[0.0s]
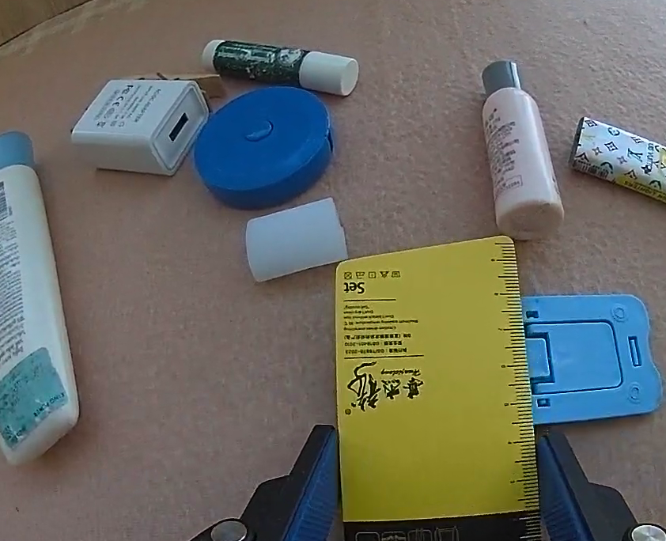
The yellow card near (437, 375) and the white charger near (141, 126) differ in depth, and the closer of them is the yellow card.
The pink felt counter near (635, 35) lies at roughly 0.186 meters from the camera.
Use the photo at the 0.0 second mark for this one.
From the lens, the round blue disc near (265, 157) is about 0.159 meters away.
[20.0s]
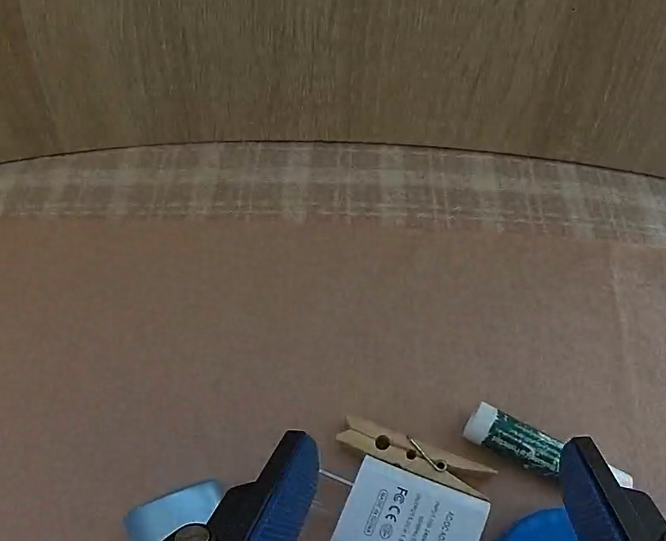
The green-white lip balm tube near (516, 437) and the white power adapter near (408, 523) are 0.052 meters apart.
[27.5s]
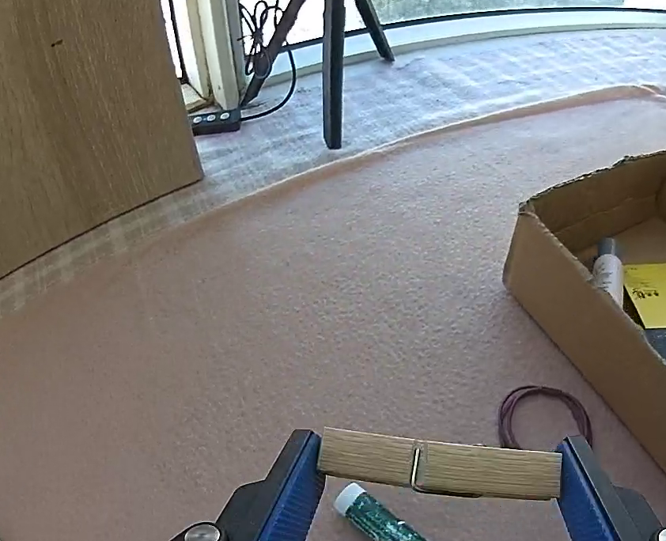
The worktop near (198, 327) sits 0.292 meters from the camera.
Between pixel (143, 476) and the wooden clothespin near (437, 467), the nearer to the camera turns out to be the wooden clothespin near (437, 467).
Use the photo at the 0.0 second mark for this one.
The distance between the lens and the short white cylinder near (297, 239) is 0.144 meters.
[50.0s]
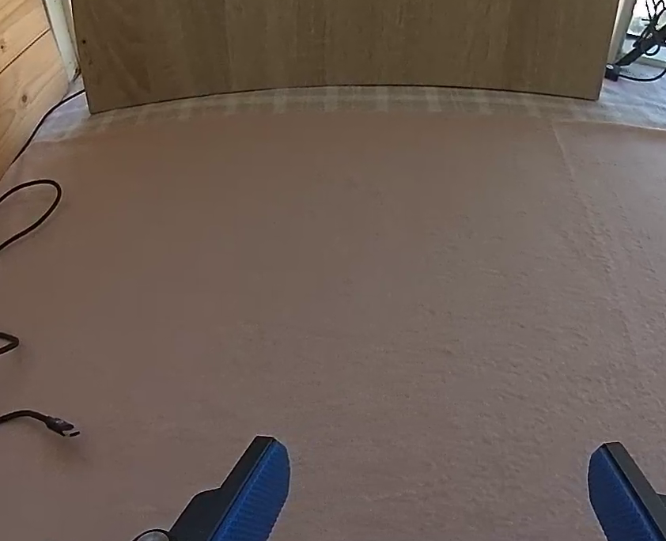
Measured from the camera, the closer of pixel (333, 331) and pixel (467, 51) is pixel (333, 331).
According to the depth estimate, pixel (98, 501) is 0.222 meters from the camera.
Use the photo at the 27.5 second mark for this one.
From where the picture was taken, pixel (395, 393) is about 0.249 meters away.
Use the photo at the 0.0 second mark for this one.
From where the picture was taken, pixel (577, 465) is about 0.090 meters away.
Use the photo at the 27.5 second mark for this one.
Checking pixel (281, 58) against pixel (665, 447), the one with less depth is pixel (665, 447).
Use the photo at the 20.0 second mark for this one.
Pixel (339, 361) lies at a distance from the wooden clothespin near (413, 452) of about 0.047 meters.
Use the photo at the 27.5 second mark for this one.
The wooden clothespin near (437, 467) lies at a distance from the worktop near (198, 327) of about 0.216 meters.
